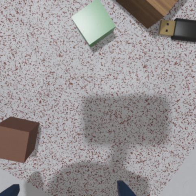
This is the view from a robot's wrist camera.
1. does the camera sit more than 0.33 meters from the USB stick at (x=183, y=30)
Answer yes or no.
no
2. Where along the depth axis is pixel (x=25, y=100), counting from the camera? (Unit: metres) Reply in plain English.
About 0.180 meters.
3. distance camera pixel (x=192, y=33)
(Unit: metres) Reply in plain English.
Approximately 0.163 meters.
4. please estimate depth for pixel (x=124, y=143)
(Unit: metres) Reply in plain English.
0.188 meters, roughly.
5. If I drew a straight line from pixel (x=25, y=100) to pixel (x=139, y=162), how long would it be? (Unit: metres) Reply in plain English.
About 0.126 meters.
